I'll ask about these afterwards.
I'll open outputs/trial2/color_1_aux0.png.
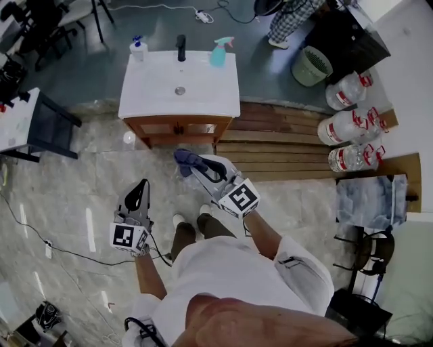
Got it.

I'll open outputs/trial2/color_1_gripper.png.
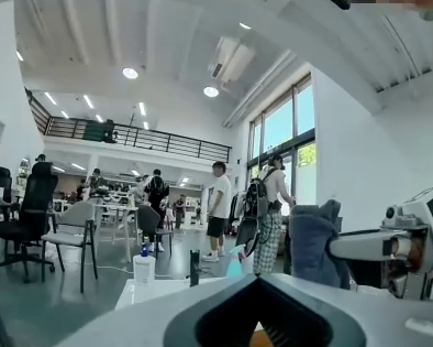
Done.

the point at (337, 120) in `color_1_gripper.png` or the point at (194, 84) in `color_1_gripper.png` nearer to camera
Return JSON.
{"result": "point at (337, 120) in `color_1_gripper.png`"}
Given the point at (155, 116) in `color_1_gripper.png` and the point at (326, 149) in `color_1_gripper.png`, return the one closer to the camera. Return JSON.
{"result": "point at (326, 149) in `color_1_gripper.png`"}
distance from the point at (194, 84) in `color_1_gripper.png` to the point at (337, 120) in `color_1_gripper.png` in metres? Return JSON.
{"result_m": 5.75}
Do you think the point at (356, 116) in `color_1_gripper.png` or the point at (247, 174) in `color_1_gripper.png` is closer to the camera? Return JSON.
{"result": "point at (356, 116) in `color_1_gripper.png`"}
